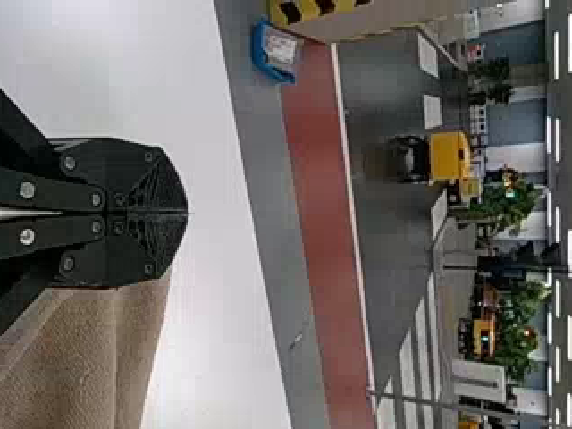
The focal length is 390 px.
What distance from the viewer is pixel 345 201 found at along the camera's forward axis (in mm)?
2946

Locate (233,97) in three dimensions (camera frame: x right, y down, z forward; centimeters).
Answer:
(-23.2, -52.6, 175.8)

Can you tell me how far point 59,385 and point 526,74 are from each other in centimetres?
1431.8

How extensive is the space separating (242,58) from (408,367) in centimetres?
400.1

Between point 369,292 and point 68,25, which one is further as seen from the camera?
point 369,292

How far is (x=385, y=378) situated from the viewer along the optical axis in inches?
144.17

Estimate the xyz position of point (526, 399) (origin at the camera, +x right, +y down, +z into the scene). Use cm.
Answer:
(736.3, 568.1, 1122.3)

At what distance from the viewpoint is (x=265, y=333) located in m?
0.491

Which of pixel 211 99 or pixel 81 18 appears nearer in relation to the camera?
pixel 81 18

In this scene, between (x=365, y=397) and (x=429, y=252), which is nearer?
(x=365, y=397)

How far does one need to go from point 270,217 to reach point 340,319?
1168 millimetres

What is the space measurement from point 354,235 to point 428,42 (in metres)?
5.063

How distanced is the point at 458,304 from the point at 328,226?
6872 millimetres

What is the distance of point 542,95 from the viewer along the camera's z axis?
11457mm

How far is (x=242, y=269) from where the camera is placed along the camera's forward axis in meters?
0.456

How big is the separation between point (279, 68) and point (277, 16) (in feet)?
1.029

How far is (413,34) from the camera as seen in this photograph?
5467 mm

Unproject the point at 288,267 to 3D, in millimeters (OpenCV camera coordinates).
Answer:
(20, 291, 2149)

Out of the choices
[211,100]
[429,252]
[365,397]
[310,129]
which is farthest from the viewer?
[429,252]

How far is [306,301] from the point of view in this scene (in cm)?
231.8

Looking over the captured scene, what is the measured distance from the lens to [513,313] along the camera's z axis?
1092.9cm

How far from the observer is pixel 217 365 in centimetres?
41.5

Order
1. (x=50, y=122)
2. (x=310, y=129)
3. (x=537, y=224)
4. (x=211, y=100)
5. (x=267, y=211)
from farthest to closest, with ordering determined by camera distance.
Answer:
(x=537, y=224)
(x=310, y=129)
(x=267, y=211)
(x=211, y=100)
(x=50, y=122)
